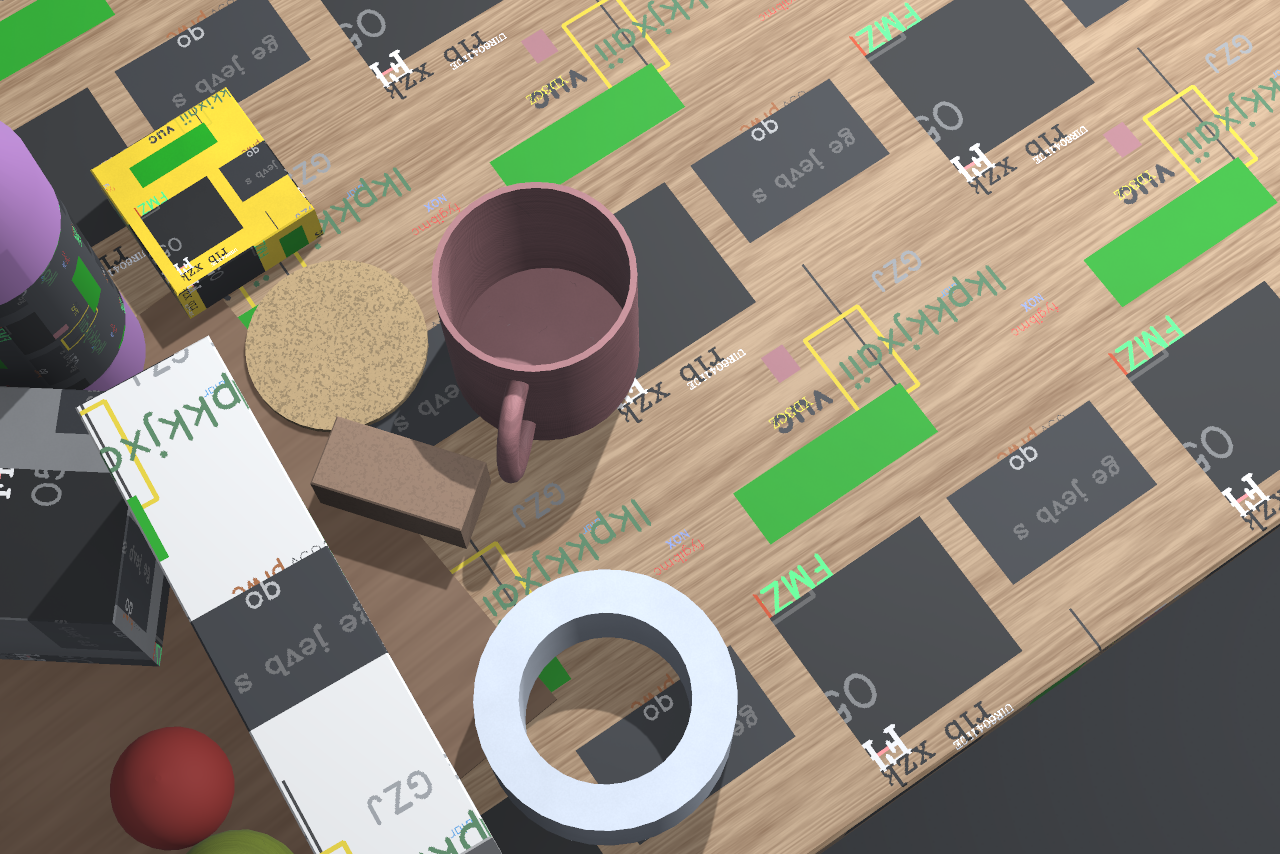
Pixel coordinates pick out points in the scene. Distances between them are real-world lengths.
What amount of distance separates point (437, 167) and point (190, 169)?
122mm

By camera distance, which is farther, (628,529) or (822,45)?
(822,45)

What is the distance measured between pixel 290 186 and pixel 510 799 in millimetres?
314

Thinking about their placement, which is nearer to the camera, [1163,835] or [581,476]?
[581,476]

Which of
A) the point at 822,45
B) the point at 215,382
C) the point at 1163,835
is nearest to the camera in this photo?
the point at 215,382

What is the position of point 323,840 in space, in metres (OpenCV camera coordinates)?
(-0.115, 0.150, 0.742)

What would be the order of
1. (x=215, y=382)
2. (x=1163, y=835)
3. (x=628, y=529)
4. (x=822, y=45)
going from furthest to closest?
1. (x=1163, y=835)
2. (x=822, y=45)
3. (x=628, y=529)
4. (x=215, y=382)

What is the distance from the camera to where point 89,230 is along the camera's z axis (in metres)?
1.024

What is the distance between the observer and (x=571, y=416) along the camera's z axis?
960mm

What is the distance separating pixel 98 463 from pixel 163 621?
0.316 feet

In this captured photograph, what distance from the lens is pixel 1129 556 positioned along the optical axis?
0.965 metres

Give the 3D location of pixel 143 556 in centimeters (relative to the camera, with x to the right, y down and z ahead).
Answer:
(-22.1, 5.8, 91.2)

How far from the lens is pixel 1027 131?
1.037m

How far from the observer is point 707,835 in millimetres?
924

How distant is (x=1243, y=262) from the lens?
1013 mm

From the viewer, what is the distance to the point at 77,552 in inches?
34.64

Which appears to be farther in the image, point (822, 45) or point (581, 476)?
point (822, 45)

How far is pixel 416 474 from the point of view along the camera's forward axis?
3.101 ft

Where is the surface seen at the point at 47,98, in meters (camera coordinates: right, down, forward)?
(-0.304, -0.168, 1.048)

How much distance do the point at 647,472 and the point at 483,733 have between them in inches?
6.31

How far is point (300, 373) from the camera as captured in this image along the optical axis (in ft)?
3.255

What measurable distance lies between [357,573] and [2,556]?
0.540 ft

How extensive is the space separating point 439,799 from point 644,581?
193 millimetres
